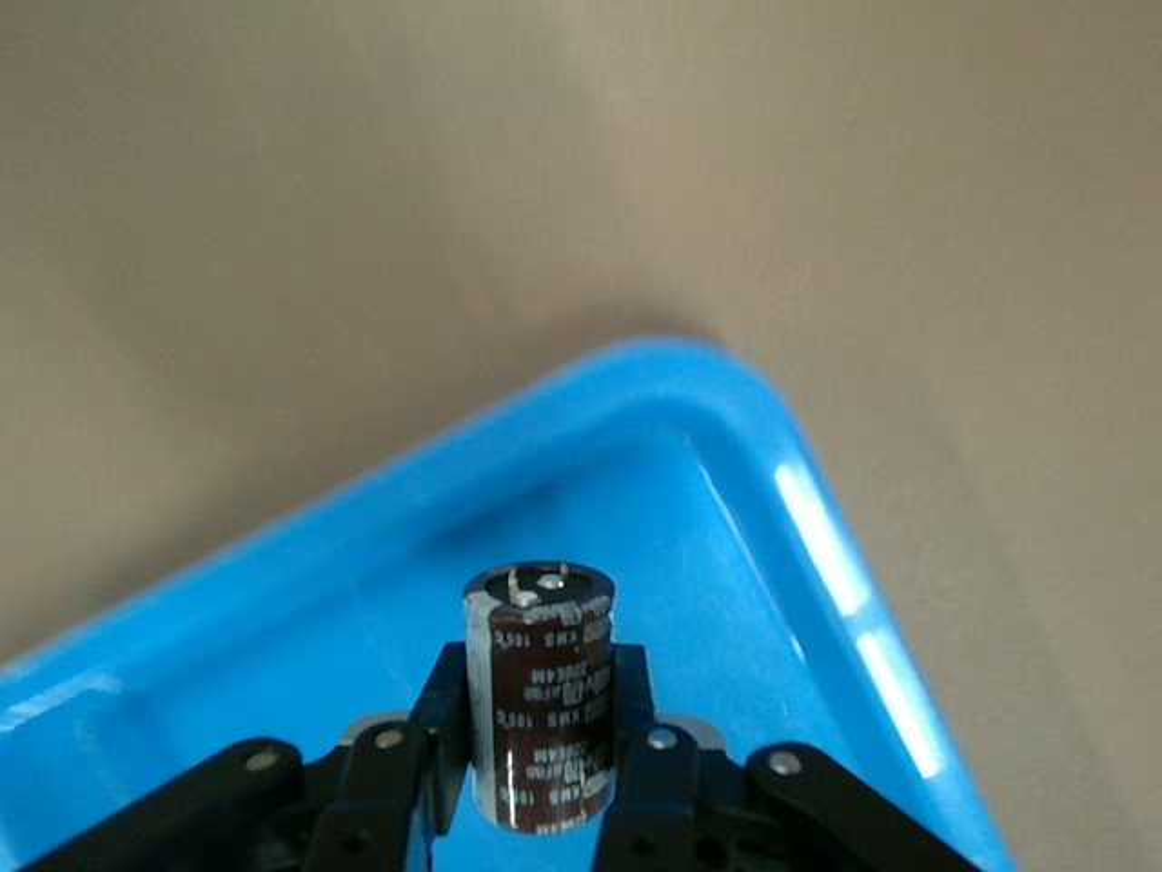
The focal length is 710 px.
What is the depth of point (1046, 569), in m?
0.20
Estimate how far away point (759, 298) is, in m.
0.20
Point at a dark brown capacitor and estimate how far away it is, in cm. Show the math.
Location: (540, 700)
Edges: (539, 564), (539, 834)
Apparent size = 834 - 564 = 270 px
Actual size ~ 5.1 cm
Distance = focal length * actual size / apparent size = 710 * 5.1 / 270 = 13.4 cm
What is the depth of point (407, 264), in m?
0.20
